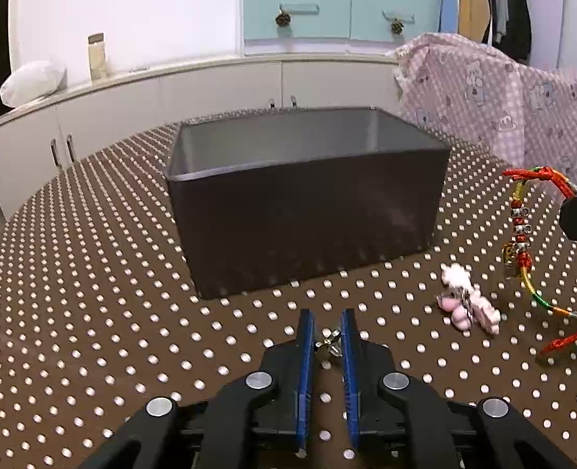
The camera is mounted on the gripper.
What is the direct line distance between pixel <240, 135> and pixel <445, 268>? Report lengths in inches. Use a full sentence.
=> Measured point to point, pixel <240, 135> and pixel <445, 268> are 6.0 in apart.
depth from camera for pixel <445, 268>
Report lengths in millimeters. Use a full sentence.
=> The z-distance from the camera to pixel <445, 268> is 162 mm.
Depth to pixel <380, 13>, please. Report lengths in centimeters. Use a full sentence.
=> From where the picture was taken, pixel <380, 13> is about 91.5 cm away.
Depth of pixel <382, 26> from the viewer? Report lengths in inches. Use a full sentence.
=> The distance from the camera to pixel <382, 26> is 37.2 in.
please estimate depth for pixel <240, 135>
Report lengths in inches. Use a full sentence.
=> Along the camera's viewing axis, pixel <240, 135> is 8.2 in out.
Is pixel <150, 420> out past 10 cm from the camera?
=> Nope
